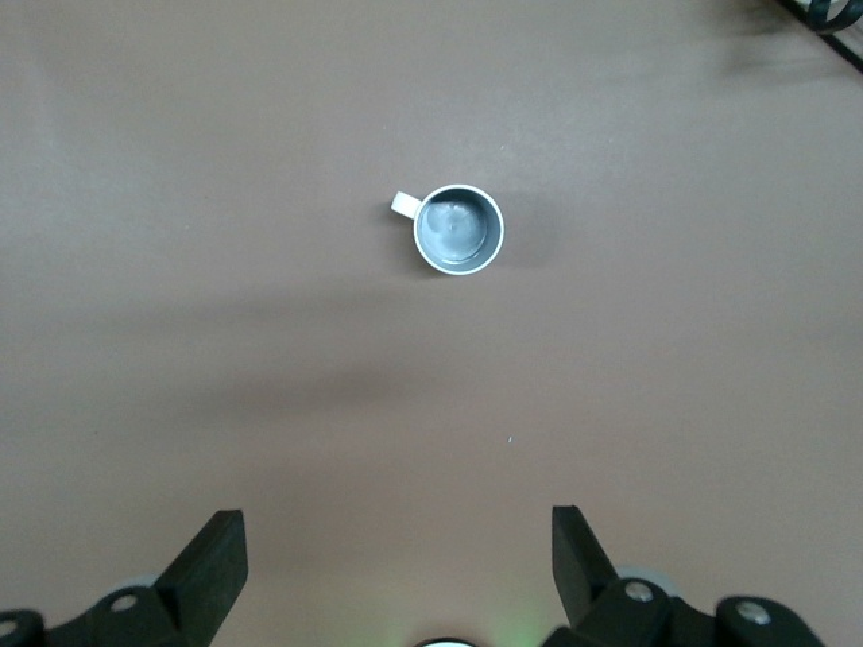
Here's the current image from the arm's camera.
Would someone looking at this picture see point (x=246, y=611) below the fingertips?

Yep.

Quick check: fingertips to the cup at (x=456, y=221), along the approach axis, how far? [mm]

413

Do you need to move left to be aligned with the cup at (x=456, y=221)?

Nope.

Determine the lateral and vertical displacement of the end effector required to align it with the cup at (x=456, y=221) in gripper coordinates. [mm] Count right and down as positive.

38, -124

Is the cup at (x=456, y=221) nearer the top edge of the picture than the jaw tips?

Yep.

